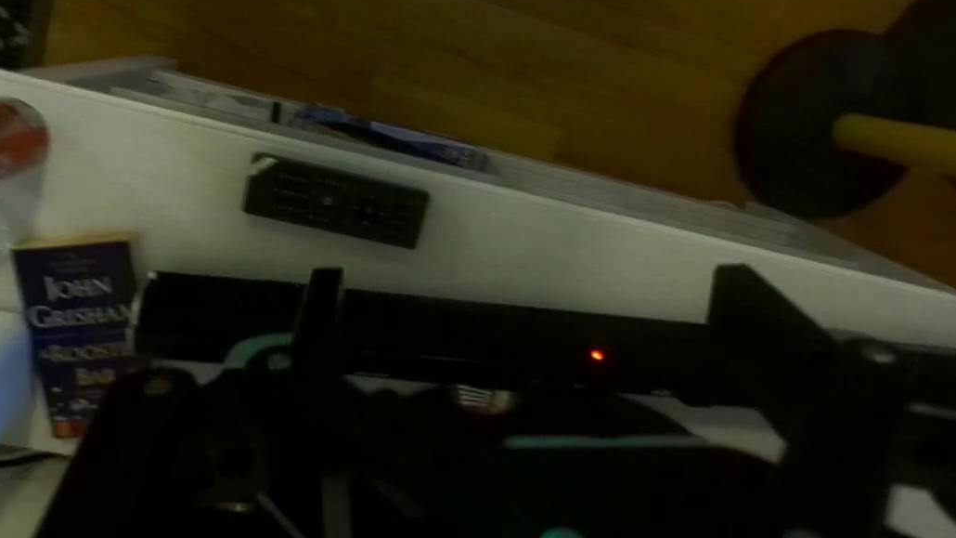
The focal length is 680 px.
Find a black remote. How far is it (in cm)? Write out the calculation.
Location: (335, 201)
Opposite edges: (247, 181), (424, 220)
Size in the image = sqrt((424 - 247)**2 + (220 - 181)**2) = 181 px
Actual size ~ 16.1 cm
Distance = focal length * actual size / size in the image = 680 * 16.1 / 181 = 60.5 cm
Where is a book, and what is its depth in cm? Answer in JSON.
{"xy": [78, 324], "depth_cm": 62.2}
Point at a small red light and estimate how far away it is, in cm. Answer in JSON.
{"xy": [598, 354], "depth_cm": 59.0}
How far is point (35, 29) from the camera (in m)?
1.195
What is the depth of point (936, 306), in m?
0.659
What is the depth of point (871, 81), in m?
1.236
